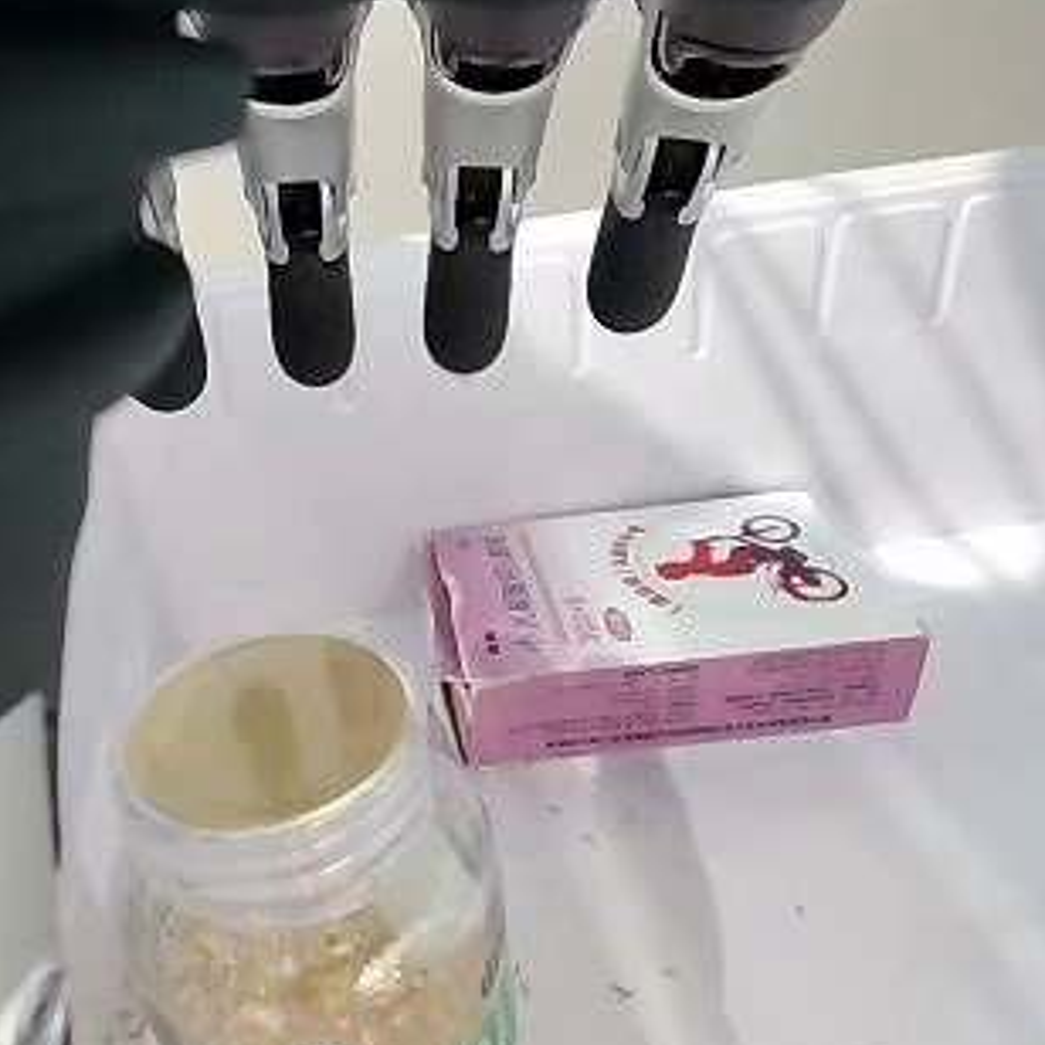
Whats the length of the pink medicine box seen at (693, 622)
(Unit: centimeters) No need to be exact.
about 11 cm

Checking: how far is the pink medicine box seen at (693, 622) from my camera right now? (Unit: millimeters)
about 251 mm

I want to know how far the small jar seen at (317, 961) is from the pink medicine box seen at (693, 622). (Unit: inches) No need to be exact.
about 6 in

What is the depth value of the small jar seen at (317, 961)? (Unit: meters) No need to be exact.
about 0.13 m

